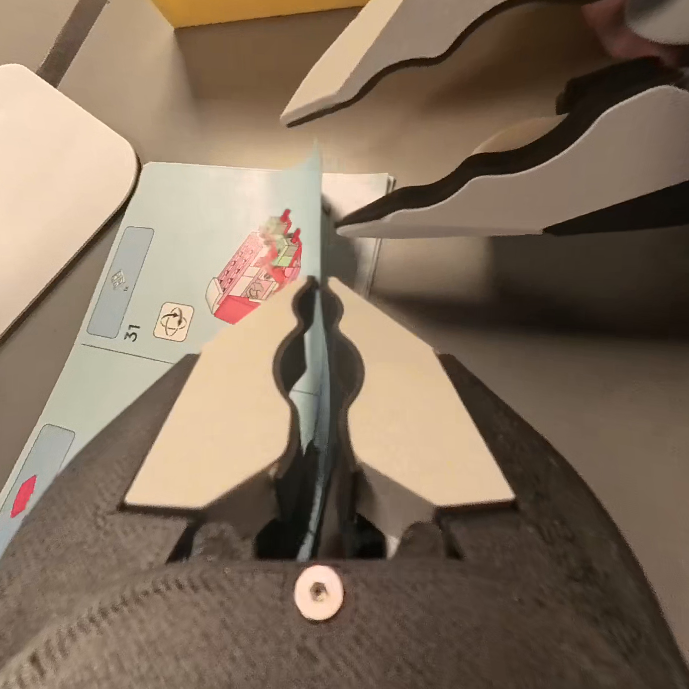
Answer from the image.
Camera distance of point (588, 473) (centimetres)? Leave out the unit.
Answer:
12.9
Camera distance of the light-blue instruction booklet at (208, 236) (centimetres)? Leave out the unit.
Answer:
17.4
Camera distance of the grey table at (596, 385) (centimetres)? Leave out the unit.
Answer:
13.5
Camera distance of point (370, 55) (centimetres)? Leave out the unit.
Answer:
9.4
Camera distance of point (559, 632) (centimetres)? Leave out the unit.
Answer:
5.1
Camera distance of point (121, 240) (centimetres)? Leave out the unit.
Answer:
18.2
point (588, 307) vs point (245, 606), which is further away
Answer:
point (588, 307)
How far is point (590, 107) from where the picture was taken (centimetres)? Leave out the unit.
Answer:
9.9
